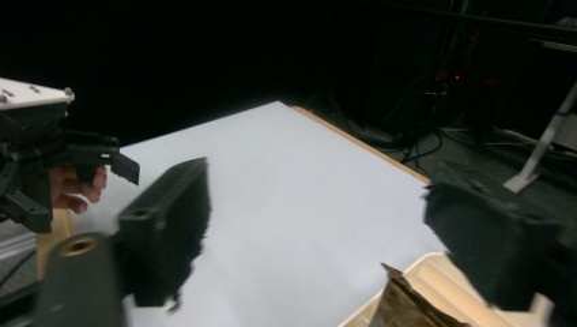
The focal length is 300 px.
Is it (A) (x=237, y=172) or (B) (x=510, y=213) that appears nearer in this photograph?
(B) (x=510, y=213)

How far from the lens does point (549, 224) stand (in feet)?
0.201

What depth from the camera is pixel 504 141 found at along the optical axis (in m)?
1.851

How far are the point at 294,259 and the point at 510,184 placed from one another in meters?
1.589

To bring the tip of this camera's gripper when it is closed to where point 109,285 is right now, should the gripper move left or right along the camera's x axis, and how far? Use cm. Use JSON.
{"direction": "left", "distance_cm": 3.9}

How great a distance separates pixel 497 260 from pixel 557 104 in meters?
2.224

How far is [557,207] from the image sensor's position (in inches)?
56.11

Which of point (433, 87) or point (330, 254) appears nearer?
point (330, 254)

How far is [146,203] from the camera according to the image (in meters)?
0.068

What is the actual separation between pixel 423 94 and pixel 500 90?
20.73 inches

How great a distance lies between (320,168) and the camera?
1.801ft

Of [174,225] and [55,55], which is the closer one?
[174,225]

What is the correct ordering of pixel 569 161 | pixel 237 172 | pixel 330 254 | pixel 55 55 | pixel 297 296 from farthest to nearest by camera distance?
pixel 569 161 → pixel 55 55 → pixel 237 172 → pixel 330 254 → pixel 297 296

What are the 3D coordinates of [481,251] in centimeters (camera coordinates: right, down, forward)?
(4.8, 2.2, 7.3)

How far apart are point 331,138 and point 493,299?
0.573 m

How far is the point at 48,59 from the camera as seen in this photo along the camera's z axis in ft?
2.725

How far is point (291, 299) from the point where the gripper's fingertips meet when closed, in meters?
0.272

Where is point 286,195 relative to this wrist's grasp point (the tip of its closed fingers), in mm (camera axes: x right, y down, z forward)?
(-11, 46, 372)

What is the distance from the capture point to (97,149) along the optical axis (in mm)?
324

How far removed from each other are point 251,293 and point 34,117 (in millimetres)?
290

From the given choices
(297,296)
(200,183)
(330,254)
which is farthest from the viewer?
(330,254)

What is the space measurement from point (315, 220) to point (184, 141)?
0.340 metres

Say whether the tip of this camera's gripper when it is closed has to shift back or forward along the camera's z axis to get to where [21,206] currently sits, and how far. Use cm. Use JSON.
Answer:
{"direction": "forward", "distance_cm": 12.4}

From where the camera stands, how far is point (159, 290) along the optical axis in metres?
0.069

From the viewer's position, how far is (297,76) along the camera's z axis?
1570mm

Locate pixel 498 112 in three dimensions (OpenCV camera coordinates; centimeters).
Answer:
(106.2, -25.5, 147.8)

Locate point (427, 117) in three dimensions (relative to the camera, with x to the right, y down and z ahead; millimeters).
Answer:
(881, -285, 1856)
